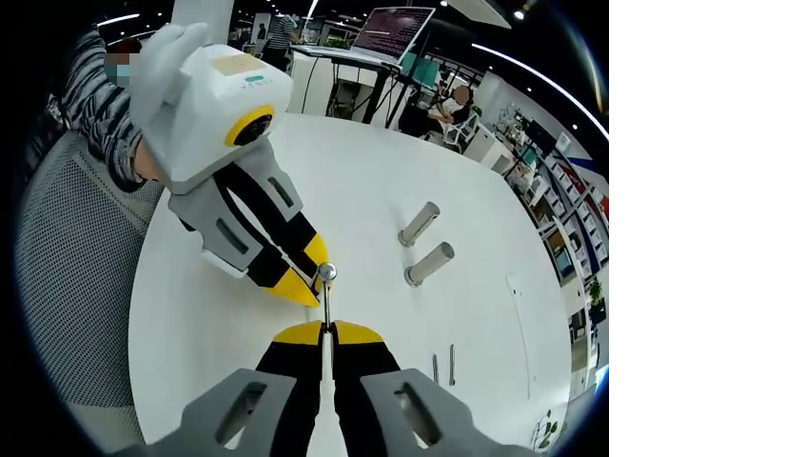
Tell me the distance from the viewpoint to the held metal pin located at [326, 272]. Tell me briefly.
The depth is 5.0 inches.
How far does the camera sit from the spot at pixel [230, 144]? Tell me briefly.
Around 3.1 inches.
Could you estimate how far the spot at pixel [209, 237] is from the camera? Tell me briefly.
Estimated at 4.1 inches.
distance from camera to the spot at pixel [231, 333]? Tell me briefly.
It's roughly 5.7 inches from the lens.
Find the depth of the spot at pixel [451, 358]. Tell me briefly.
I'd say 6.2 inches.
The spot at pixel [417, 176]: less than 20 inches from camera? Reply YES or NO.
YES
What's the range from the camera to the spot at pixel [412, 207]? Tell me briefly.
11.3 inches.
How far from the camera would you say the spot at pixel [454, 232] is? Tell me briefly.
Looks like 11.0 inches.
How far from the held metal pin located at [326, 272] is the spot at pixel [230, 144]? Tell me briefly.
Around 3.7 inches.
